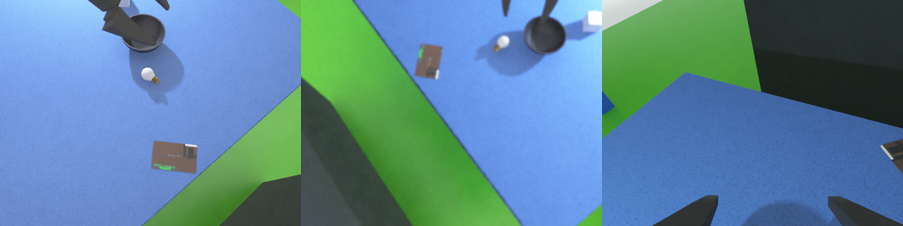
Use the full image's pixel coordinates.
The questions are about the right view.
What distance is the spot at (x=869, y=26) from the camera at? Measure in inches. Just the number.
20.5
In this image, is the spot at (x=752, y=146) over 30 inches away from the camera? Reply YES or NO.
NO.
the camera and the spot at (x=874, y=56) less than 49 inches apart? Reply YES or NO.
YES.
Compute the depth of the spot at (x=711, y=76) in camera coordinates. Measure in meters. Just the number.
2.153
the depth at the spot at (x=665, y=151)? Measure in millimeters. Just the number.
360
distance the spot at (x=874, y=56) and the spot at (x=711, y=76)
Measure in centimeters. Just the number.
175.9
